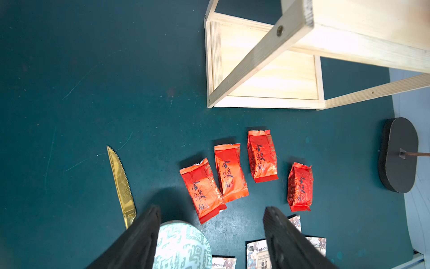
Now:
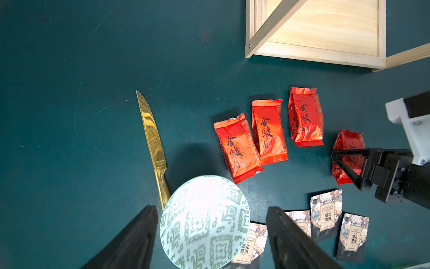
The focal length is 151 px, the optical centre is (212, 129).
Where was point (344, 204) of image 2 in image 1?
[302, 228]
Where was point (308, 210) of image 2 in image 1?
hidden
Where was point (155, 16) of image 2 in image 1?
[125, 79]
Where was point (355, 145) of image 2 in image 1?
[305, 177]
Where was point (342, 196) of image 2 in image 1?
[300, 221]
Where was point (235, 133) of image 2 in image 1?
[199, 177]
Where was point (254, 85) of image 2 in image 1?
[216, 131]
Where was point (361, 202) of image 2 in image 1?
[318, 224]
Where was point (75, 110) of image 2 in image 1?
[46, 169]
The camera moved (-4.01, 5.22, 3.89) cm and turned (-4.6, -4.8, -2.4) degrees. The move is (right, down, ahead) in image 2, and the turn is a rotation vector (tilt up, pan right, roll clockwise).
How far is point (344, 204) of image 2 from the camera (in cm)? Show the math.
Same point in image 1: (302, 228)
Lens distortion: small, but non-square pixels can throw off triangulation
Estimated depth ≈ 31.3 cm
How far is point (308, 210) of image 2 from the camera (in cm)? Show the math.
Same point in image 1: hidden, so can't triangulate
Estimated depth ≈ 29.3 cm
